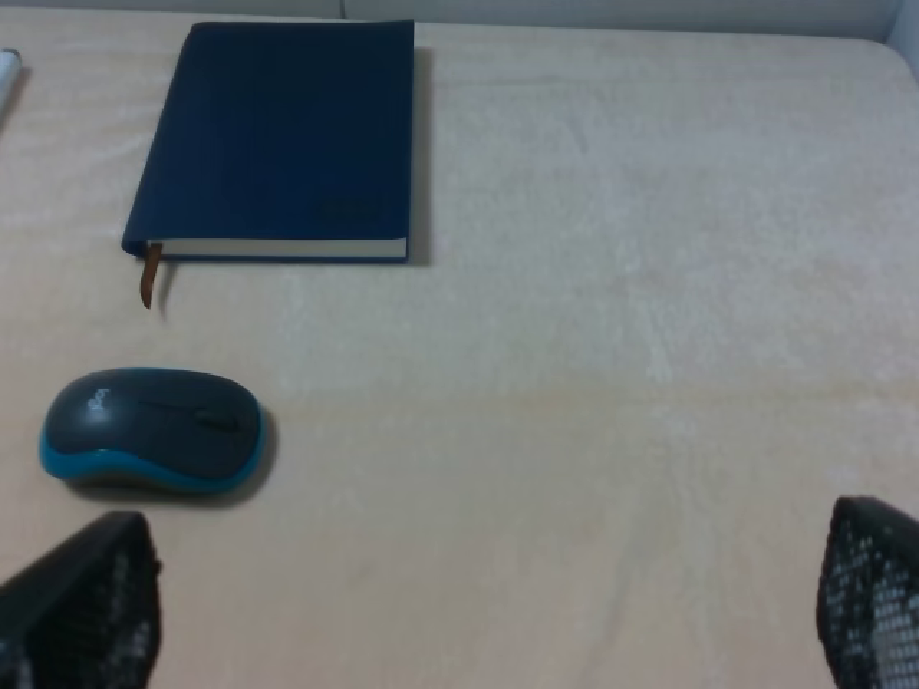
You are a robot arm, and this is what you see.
### Is the mouse lost if only the left half of the frame is kept?
No.

### If the arm reached for the image centre instead of the navy notebook, which way would it be off from the navy notebook, right or left?
Right.

### Cropping away the lower part of the picture bit by bit, which of the navy notebook or the mouse is the last to remain?
The navy notebook.

